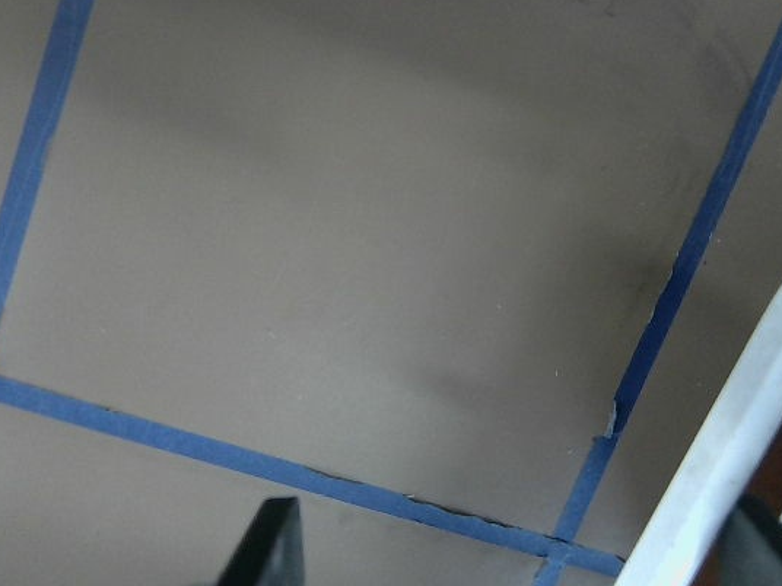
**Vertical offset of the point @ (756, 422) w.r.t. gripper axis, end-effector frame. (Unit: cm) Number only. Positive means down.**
-3.1

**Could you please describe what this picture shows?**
A grey-brown surface is marked with crossing lines of blue tape, with a blurry pale, curved-edged object at the lower right and dark shapes along the bottom edge.

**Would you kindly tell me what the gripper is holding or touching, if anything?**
A pale object at the lower right may be in the gripper, but it isn't clear from this view.

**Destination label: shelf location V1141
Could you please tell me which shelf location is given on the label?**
Shelf location V1141

